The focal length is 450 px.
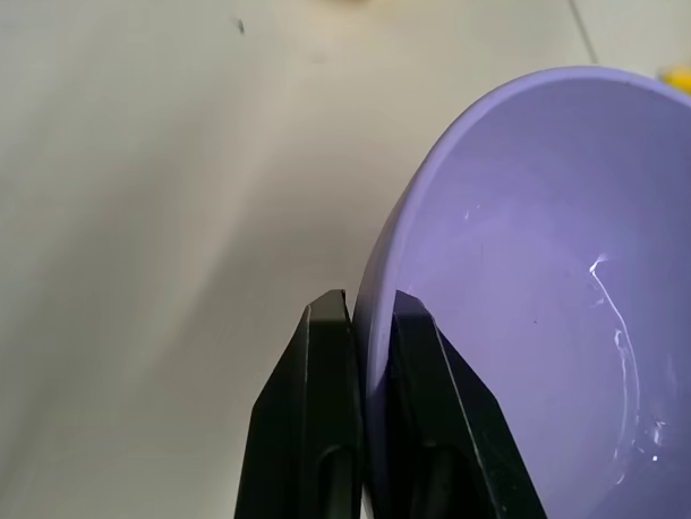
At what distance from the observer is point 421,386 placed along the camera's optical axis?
63 millimetres

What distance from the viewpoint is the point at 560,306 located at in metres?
0.14

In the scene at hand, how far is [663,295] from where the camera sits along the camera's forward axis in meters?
0.14

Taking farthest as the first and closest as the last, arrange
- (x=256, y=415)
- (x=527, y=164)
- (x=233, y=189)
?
(x=233, y=189), (x=527, y=164), (x=256, y=415)

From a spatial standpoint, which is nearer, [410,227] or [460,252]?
[410,227]

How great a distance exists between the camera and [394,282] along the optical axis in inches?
2.77

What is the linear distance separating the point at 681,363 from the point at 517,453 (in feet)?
0.40

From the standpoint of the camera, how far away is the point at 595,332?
14.4 centimetres

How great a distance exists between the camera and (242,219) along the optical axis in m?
0.18

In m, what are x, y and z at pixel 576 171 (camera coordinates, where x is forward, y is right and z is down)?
(0.127, 0.065, -0.025)

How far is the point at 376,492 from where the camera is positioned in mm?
65

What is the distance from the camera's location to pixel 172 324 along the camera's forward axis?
0.16 metres

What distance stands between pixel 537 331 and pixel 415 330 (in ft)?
0.27

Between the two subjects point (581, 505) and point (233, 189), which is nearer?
point (581, 505)

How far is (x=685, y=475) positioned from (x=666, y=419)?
16 millimetres

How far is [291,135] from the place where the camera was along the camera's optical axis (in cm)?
19.5

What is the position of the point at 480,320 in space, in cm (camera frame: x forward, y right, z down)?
(12.9, 3.9, 1.8)

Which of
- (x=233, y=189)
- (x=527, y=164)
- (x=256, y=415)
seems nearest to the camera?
(x=256, y=415)

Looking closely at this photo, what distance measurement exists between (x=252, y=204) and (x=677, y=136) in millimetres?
139

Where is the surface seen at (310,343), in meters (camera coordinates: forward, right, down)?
(0.067, -0.005, 0.013)

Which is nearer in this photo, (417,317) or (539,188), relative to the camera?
(417,317)

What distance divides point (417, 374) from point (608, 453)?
0.379ft
